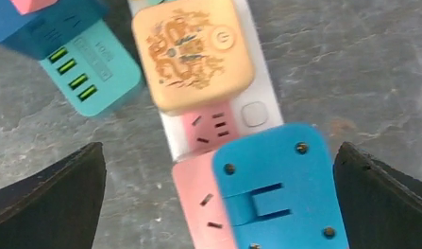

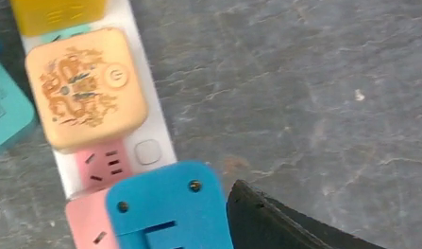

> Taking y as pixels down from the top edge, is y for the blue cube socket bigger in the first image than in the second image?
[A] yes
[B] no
B
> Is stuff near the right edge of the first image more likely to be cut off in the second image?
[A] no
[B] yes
A
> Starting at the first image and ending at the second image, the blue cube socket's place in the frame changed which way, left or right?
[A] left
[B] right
A
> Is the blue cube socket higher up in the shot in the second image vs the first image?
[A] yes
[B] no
B
